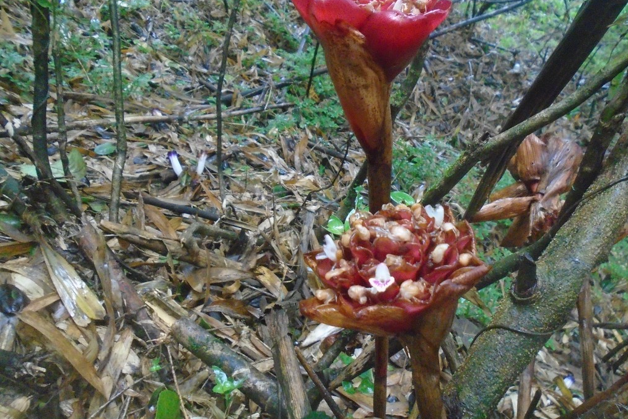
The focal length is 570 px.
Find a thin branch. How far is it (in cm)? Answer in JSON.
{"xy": [526, 126], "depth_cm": 39.9}
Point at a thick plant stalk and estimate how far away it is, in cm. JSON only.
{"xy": [566, 260], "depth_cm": 34.0}
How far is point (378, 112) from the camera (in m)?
0.295
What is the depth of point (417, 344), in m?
0.256
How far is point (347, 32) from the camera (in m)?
0.271
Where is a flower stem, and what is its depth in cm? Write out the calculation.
Location: (375, 203)
Endpoints: (379, 418), (386, 107)
Span in the image = √((386 - 379)² + (418 - 107)²) = 311 px
Real span ≈ 17.0 cm
Distance = focal length × real span / span in the image = 570 × 17.0 / 311 = 31.2 cm
